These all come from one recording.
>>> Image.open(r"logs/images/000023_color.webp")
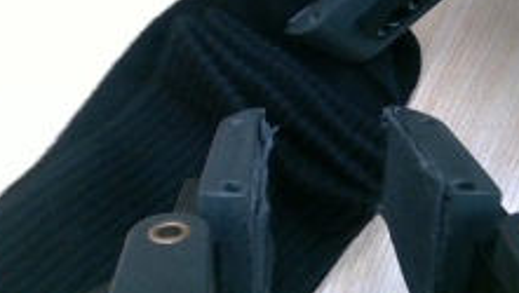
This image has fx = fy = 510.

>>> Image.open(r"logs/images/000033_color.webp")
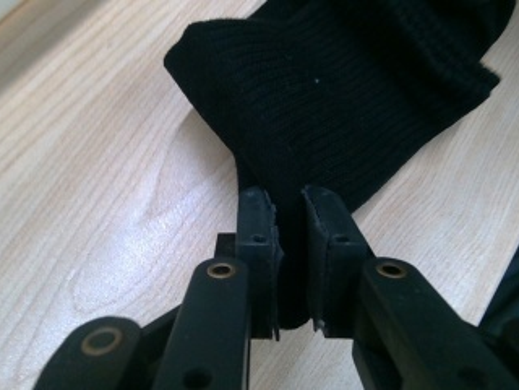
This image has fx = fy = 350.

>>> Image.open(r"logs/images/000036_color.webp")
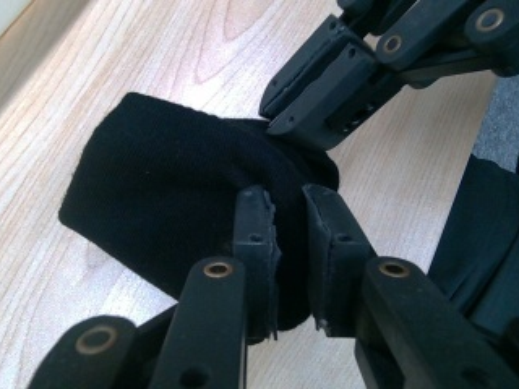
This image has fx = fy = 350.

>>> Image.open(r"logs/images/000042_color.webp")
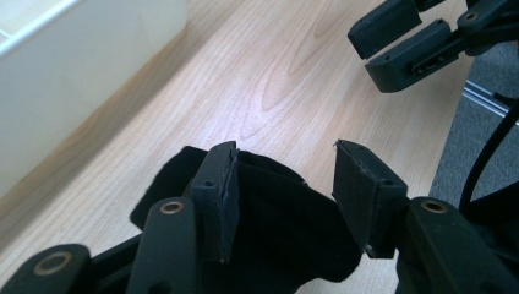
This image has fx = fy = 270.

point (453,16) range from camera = 25.8 cm.
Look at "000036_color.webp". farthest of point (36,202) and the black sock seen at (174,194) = Point (36,202).
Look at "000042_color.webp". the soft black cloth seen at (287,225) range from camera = 14.6 cm.
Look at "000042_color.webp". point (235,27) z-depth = 22.4 cm.
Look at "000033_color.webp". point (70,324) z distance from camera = 12.3 cm.
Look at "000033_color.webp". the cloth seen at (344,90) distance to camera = 12.8 cm.
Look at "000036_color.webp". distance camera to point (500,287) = 22.4 cm.
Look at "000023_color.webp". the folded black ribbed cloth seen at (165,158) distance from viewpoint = 13.4 cm.
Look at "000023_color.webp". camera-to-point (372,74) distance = 15.2 cm.
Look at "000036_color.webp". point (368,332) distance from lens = 7.0 cm.
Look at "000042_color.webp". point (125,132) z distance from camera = 18.0 cm.
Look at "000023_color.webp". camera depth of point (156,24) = 14.1 cm.
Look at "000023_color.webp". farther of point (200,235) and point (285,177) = Point (285,177).
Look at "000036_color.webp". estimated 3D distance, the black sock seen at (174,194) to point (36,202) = 9.3 cm.
